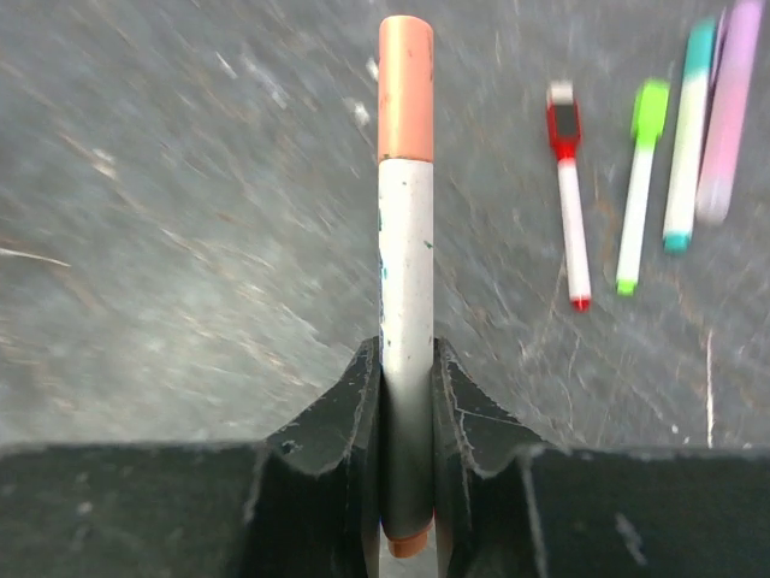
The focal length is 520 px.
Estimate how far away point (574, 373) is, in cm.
24.2
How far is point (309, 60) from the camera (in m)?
0.266
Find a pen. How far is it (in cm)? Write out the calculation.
Location: (652, 96)
Edge pixels: (621, 294), (655, 79)
Span in the image = sqrt((655 - 621)**2 + (294 - 79)**2) = 218 px
True span ~ 11.1 cm
Depth = focal length * true span / span in the image = 520 * 11.1 / 218 = 26.5 cm
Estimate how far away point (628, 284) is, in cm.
24.3
